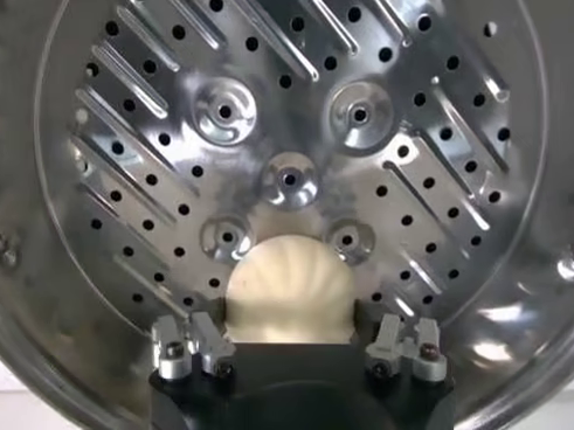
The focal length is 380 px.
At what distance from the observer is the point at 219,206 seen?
220 mm

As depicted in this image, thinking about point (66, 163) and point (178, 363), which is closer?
point (178, 363)

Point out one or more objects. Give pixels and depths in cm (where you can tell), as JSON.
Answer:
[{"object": "smooth matt dough bun", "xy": [289, 288]}, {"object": "steamer", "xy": [34, 233], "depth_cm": 19.6}]

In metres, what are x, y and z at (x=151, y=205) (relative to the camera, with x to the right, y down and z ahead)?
(-0.079, -0.006, 0.219)

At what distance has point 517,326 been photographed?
20.7 centimetres

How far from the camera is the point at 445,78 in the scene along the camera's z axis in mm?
200

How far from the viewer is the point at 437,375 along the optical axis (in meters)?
0.15

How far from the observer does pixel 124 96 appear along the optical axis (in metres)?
0.20

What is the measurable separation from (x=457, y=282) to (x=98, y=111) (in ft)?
0.76

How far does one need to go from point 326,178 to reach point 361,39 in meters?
0.07

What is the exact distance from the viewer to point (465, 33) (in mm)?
192

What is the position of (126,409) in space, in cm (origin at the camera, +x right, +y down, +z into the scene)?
(-8.4, 10.2, 19.5)

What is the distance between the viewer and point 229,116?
205mm

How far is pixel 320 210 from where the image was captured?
0.22 meters

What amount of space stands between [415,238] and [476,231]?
0.116ft

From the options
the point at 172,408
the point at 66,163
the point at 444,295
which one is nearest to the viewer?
the point at 172,408

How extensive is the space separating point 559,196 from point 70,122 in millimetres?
260

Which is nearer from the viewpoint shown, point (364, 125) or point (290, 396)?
point (290, 396)
